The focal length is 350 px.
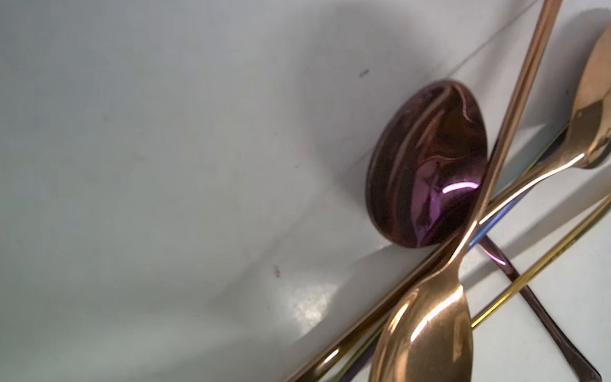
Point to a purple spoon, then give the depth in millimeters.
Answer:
(424, 163), 78 millimeters

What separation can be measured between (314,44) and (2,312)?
0.257 feet

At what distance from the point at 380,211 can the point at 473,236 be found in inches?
1.41

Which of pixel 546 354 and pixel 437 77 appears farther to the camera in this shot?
pixel 546 354

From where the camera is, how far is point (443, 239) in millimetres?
92

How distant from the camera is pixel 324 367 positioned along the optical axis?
10.6 cm

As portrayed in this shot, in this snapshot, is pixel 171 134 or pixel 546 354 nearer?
pixel 171 134

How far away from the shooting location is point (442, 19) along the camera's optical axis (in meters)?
0.083

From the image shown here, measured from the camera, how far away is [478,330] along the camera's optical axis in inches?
4.80

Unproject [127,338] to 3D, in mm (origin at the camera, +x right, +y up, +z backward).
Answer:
(-38, -32, -90)

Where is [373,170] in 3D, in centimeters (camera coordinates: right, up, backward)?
(1.7, 0.5, -8.2)

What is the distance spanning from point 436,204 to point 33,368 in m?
0.093

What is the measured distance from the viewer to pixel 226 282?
0.301 feet

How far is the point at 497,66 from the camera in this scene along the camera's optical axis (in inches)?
3.52

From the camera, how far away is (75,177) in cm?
7.8

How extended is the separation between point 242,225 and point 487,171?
2.56 inches

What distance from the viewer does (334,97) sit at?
8.3 cm
